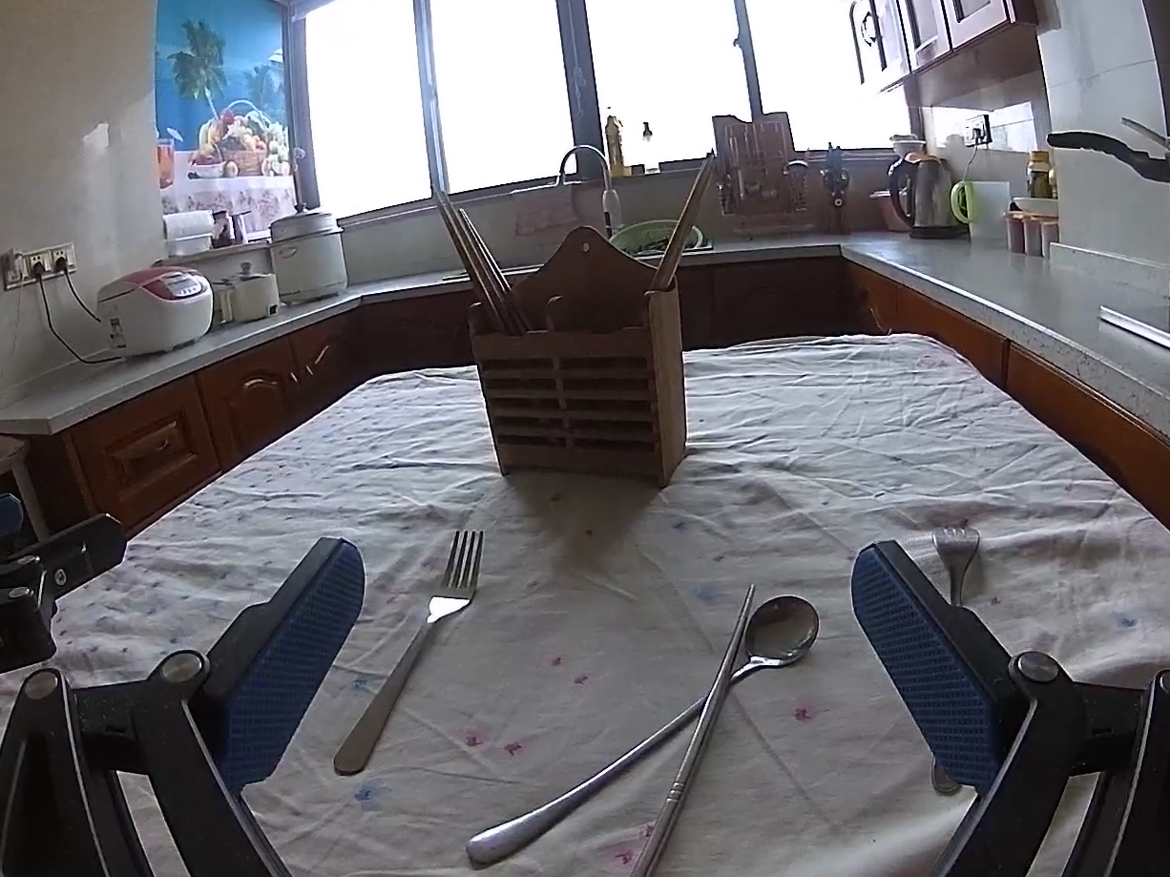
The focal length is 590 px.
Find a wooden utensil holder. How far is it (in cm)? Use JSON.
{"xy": [594, 403], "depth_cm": 42.3}
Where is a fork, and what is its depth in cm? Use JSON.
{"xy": [456, 589], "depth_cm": 31.5}
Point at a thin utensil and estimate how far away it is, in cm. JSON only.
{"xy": [784, 627], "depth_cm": 23.5}
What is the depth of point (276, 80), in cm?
213.2
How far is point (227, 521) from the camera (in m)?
0.411
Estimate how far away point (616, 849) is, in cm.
14.9
